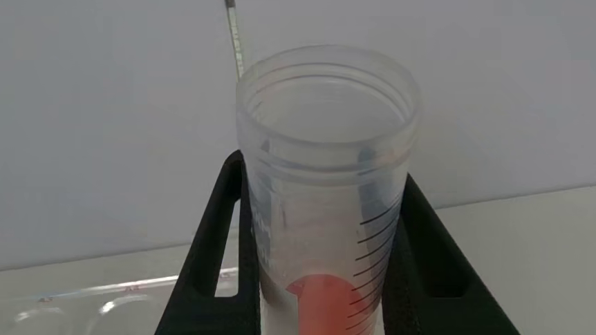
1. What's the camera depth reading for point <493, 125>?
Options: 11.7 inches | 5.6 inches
11.7 inches
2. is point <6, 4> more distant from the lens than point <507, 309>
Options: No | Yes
No
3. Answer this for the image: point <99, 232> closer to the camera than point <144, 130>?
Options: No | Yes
No
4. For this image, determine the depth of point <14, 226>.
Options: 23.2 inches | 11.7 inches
11.7 inches
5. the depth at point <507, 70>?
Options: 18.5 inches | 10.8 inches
10.8 inches
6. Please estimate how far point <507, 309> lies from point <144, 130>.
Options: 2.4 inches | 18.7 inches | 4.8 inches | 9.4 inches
9.4 inches
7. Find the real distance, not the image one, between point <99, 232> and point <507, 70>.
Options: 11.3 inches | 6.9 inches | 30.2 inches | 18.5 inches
11.3 inches
